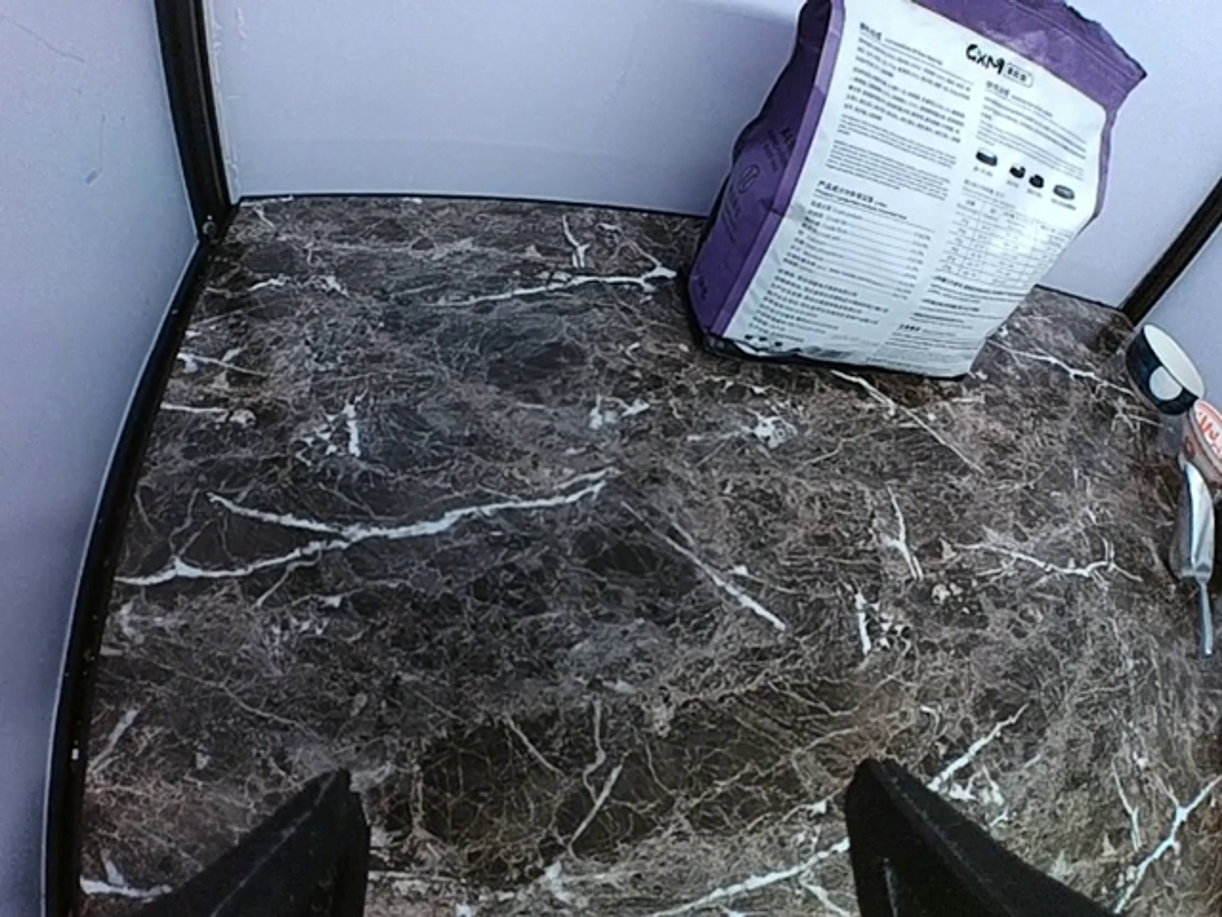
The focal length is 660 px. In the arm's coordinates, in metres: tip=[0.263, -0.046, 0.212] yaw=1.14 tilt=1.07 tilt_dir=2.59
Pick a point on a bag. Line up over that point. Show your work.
Bag: at (919, 170)
Going straight down, the gripper lands at: (508, 853)
Error right in the image ≈ 0.199 m
Error up in the image ≈ 0.323 m
Image right, in the arm's axes = (cos(yaw), sin(yaw)) = (cos(1.14), sin(1.14)) = (0.418, 0.909)
Image up, in the arm's axes = (-sin(yaw), cos(yaw)) = (-0.909, 0.418)
Move = error right × image right + error up × image up = 0.199 × (0.418, 0.909) + 0.323 × (-0.909, 0.418) = (-0.210, 0.316) m
Target = tip + move = (0.263, -0.046) + (-0.210, 0.316) = (0.053, 0.270) m
Length of the move = √((-0.210)² + 0.316²) = 0.379 m
Lined up before moving (within 0.02 m)? 0.379 ≥ 0.02, so no
